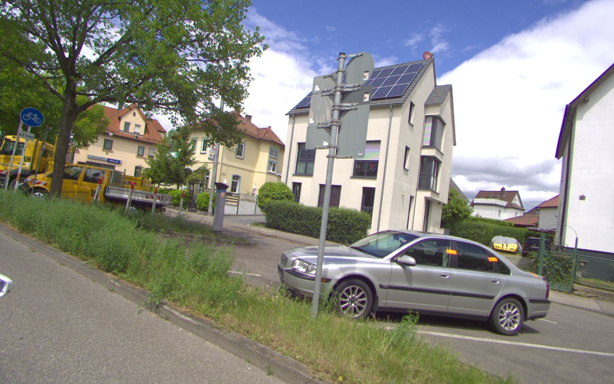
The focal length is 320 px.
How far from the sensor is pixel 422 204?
69.8ft

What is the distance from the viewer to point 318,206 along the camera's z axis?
21.4m

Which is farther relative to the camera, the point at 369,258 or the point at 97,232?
the point at 97,232

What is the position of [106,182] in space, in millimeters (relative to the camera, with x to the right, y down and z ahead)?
(-8436, -732, 13170)

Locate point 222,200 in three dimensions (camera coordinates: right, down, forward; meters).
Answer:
(-3.36, 0.01, 12.29)

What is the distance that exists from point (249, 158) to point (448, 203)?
18.1 m

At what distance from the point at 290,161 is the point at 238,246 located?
12.8 metres

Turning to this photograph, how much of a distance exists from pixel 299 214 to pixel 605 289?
13.0 metres

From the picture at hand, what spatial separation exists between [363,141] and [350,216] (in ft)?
41.7

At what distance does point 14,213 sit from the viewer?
21.1 ft

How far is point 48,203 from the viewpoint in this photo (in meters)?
8.47

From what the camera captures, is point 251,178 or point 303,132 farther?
point 251,178

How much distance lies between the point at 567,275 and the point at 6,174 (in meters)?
20.9

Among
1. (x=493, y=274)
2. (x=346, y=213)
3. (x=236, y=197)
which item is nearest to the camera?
(x=493, y=274)

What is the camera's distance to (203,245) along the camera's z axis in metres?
9.64

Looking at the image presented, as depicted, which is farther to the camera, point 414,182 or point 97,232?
point 414,182

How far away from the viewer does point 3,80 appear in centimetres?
1983

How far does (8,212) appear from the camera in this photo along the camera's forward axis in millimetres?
7239

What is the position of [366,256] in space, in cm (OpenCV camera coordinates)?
(87, 82, 480)

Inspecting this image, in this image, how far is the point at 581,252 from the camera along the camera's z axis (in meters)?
13.1

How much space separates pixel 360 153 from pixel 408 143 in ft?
56.3

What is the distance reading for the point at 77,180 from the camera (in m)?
12.8

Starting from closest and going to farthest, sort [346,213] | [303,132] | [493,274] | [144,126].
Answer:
[493,274] < [346,213] < [303,132] < [144,126]
